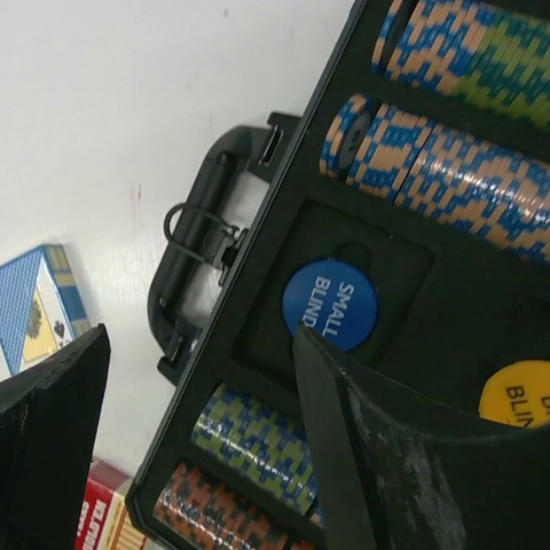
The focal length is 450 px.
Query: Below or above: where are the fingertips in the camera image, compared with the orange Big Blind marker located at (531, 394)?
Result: Above.
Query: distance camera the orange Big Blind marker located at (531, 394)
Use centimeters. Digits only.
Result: 20.2
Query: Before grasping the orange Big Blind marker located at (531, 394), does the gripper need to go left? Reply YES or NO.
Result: NO.
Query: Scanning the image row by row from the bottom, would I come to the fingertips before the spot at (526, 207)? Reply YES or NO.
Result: YES.
